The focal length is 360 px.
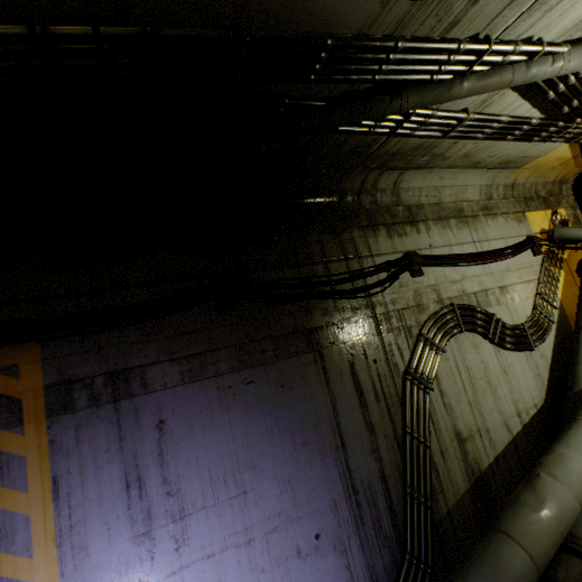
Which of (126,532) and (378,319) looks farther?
(378,319)

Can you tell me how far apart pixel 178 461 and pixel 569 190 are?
9.12 meters

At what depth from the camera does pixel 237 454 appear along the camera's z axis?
12.7 ft

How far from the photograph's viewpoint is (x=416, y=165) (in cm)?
535

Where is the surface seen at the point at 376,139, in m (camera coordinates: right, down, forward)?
(1.02, -1.83, 4.27)

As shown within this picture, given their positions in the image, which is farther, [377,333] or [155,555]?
[377,333]

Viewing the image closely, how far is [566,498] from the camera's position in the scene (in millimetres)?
4009

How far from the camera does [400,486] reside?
15.1 ft

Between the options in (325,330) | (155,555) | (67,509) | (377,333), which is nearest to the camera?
(67,509)

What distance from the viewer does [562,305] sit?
22.5ft

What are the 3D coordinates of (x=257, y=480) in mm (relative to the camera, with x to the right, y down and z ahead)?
(-367, 1979, 3912)

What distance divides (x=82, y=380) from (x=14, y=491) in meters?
0.98

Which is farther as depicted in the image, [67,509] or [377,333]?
[377,333]

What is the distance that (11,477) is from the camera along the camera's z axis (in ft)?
10.0

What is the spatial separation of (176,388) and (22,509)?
1.54 m

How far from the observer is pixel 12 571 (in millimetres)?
2941

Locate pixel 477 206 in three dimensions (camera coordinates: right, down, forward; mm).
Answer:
(3312, -1524, 6551)

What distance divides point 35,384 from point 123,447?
40.0 inches

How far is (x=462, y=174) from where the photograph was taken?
614 cm

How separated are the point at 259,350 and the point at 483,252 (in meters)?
4.30

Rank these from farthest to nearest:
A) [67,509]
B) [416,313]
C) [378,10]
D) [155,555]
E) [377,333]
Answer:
[416,313] > [377,333] > [155,555] > [67,509] > [378,10]

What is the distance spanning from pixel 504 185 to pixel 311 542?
665 centimetres

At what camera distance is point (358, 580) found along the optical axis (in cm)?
414
